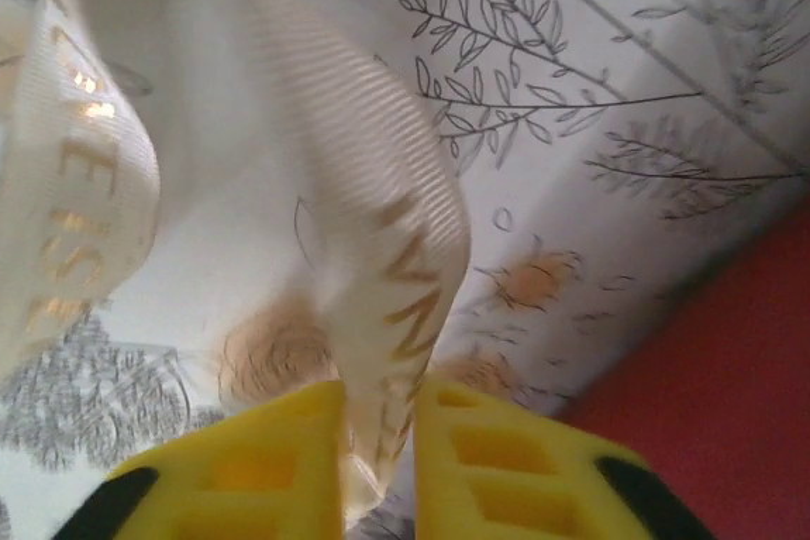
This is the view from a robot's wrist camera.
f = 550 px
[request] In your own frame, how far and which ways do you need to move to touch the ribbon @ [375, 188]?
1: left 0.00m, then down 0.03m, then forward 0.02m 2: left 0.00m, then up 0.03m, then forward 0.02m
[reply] 2
